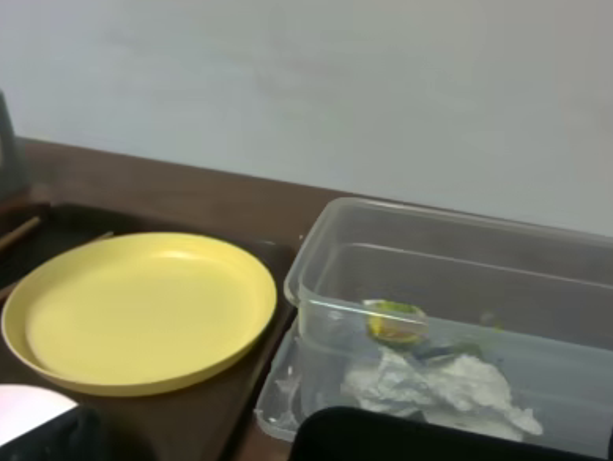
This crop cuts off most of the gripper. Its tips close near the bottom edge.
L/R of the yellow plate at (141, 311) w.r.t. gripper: Left.
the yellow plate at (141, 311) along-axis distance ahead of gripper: 25.8 centimeters.
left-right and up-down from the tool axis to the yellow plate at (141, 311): Left: 15.6 centimeters, down: 12.1 centimeters.
